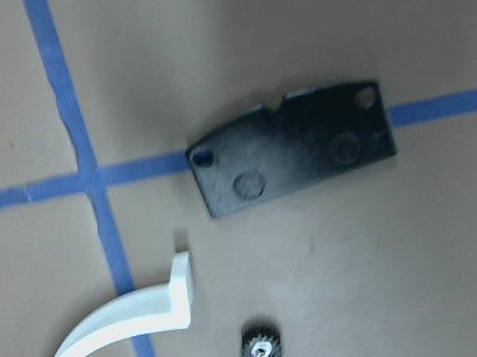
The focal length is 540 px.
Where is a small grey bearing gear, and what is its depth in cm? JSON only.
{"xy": [262, 340], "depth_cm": 27.3}
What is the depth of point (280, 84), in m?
0.24
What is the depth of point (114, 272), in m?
0.27
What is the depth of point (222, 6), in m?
0.23
